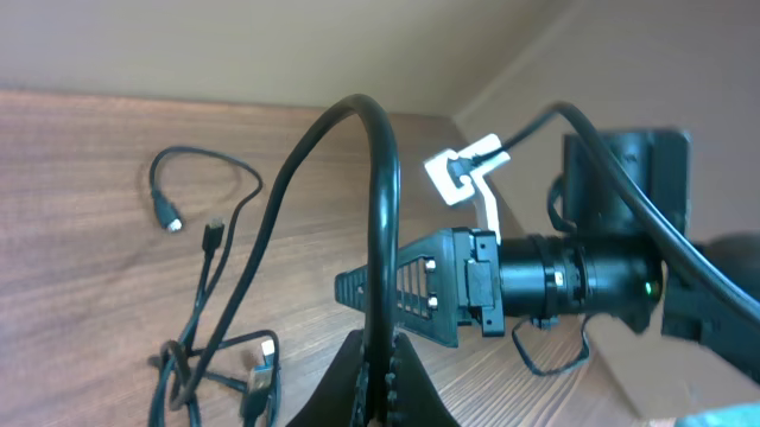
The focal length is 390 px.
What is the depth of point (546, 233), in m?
0.85
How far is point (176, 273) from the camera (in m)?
0.41
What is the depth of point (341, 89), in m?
0.68
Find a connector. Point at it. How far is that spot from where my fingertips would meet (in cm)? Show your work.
Where the fingertips would meet: pixel (376, 350), depth ≈ 9.5 cm
Connector: pixel (215, 227), depth ≈ 44.3 cm
Ahead = object depth − fingertip depth = 44.3 − 9.5 = 34.8 cm
Right of the fingertips ≈ -19.0 cm
Down from the fingertips ≈ -1.9 cm
Straight-line distance = √(ahead² + right² + down²) = √(34.8² + (-19.0)² + (-1.9)²) = 39.7 cm
